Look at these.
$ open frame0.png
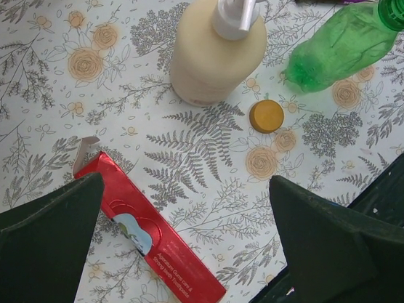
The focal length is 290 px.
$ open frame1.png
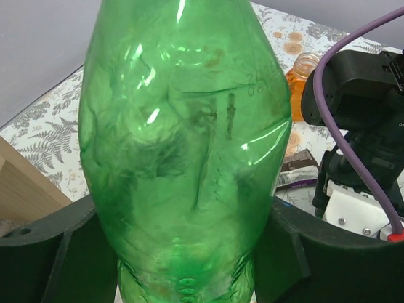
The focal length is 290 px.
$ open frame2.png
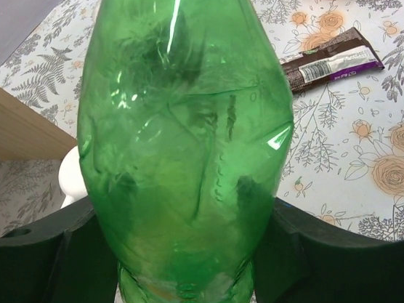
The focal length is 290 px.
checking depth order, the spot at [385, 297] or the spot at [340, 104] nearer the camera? The spot at [385, 297]
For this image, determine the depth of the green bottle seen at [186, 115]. Roughly 0.06 m
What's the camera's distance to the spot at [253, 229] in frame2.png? Roughly 0.08 m
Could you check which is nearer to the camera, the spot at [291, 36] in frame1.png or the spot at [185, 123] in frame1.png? The spot at [185, 123] in frame1.png
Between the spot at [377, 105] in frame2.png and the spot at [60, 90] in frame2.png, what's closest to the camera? The spot at [377, 105] in frame2.png
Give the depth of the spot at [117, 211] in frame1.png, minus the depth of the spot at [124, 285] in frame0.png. -0.24 m
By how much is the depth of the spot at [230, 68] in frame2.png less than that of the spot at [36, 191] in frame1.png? 0.25 m
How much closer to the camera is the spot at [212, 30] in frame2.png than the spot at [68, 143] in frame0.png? 0.25 m
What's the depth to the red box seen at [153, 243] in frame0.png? Roughly 0.27 m
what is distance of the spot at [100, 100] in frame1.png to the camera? Roughly 0.07 m
